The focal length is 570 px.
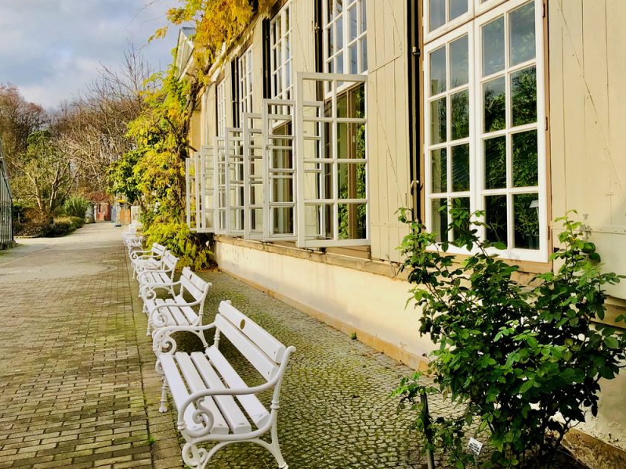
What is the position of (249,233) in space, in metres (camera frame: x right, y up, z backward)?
(-0.88, 0.01, -7.94)

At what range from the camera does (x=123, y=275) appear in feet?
46.6

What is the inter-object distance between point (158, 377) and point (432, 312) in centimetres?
336

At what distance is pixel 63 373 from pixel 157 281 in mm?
2963

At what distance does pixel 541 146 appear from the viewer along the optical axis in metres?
3.45

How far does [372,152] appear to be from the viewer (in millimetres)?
5702

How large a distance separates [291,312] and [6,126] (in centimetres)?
5075

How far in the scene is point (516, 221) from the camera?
377 centimetres

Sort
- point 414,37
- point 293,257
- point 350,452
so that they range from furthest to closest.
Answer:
point 293,257, point 414,37, point 350,452

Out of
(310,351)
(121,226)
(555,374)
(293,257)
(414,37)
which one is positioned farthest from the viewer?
(121,226)

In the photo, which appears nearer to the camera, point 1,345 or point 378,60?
point 378,60

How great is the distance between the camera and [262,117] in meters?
6.97

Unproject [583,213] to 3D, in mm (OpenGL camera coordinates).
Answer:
(1463, 114, -2979)

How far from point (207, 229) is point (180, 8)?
4521 mm

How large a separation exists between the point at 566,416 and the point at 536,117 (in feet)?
6.31

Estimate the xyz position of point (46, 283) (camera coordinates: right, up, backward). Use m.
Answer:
(-5.90, -1.07, -12.99)

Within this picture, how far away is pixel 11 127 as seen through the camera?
51280 mm

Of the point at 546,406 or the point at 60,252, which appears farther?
the point at 60,252

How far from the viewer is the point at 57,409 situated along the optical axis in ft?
14.9

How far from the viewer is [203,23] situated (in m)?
11.6

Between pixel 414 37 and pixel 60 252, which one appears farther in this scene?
pixel 60 252

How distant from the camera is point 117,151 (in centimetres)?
2595

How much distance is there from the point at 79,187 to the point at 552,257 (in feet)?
159
